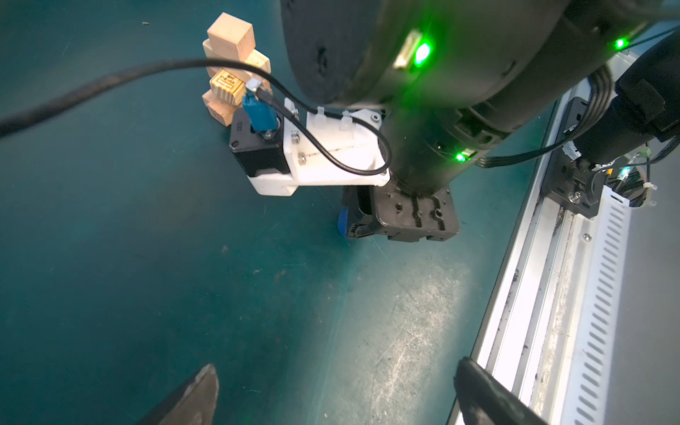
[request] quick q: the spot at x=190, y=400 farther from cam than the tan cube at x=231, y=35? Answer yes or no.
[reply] No.
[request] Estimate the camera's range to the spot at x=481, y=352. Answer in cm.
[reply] 23.9
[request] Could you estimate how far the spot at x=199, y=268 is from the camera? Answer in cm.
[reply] 23.0
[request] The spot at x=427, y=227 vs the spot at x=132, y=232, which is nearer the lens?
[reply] spot at x=427, y=227
